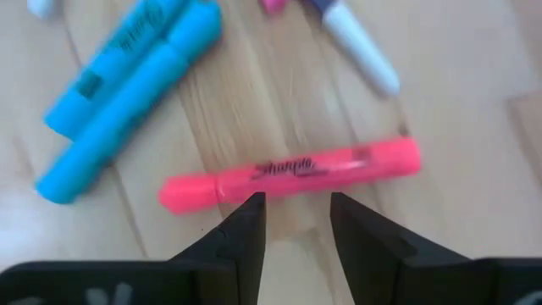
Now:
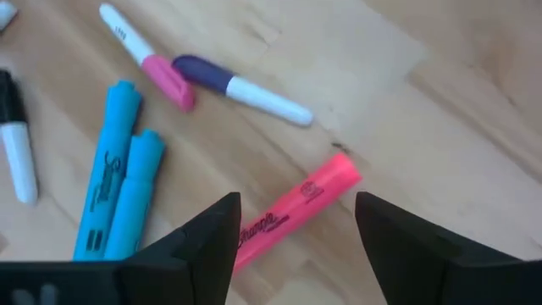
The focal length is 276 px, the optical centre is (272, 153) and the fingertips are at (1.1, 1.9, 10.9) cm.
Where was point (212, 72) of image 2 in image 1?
out of view
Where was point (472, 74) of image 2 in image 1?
out of view
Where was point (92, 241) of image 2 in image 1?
[89, 87]
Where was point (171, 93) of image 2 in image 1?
out of view
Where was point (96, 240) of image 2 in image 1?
[93, 86]
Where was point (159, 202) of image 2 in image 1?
[184, 89]
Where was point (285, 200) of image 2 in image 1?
[330, 155]
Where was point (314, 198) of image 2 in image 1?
[360, 169]
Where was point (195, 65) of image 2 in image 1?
out of view
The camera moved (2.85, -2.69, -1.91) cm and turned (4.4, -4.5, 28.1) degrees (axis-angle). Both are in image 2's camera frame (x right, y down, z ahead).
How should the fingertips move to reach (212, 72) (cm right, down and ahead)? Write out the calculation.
Same point in image 1: out of view, so can't triangulate
Depth by eye ≈ 15.8 cm
Right of the camera = (x - centre x) × depth / focal length = (212 - 272) × 15.8 / 276 = -3.4 cm
Down from the camera = (y - centre y) × depth / focal length = (72 - 153) × 15.8 / 276 = -4.6 cm
From the fingertips = (right, down, depth) - fingertips = (-3.4, -4.6, 15.8) - (1.1, 1.9, 10.9) = (-4.5, -6.5, 4.9) cm
If I closed now, would that point be between the fingertips? no
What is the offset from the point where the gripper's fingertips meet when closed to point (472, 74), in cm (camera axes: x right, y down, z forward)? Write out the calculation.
Same point in image 1: out of view, so can't triangulate
Depth by eye ≈ 15.0 cm
Right of the camera = (x - centre x) × depth / focal length = (472 - 272) × 15.0 / 276 = 10.9 cm
Down from the camera = (y - centre y) × depth / focal length = (74 - 153) × 15.0 / 276 = -4.3 cm
From the fingertips = (right, down, depth) - fingertips = (10.9, -4.3, 15.0) - (1.1, 1.9, 10.9) = (9.8, -6.2, 4.1) cm
If I closed now, would that point be between the fingertips? no
